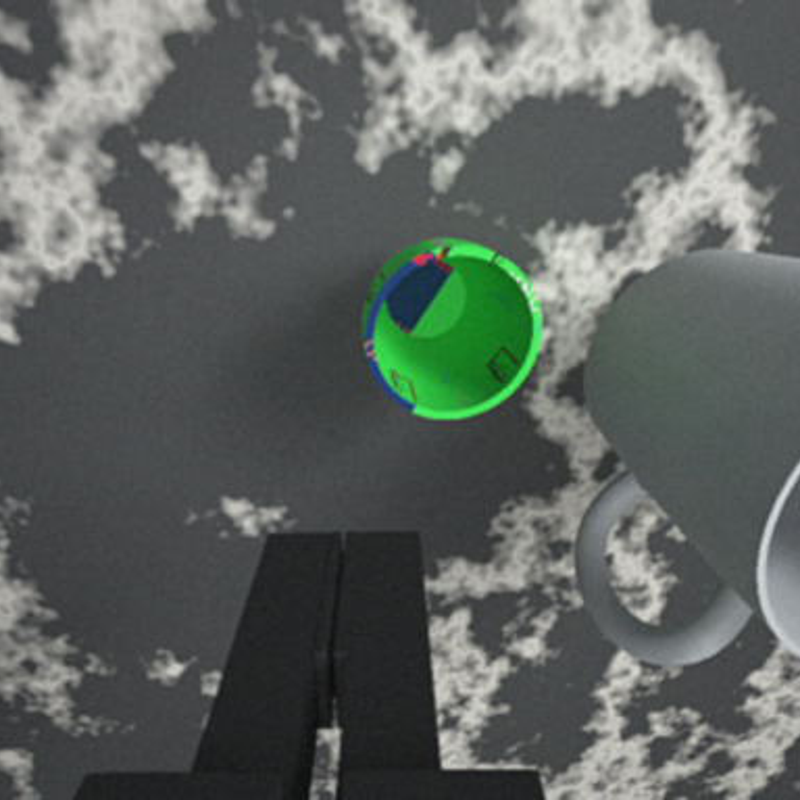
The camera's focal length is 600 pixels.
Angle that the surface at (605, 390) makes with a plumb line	4 degrees
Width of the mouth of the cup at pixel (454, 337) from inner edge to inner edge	4.1 cm
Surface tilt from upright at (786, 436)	0 degrees
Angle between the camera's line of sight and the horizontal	65 degrees
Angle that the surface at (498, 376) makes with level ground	87 degrees
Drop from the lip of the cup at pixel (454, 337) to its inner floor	4.0 cm
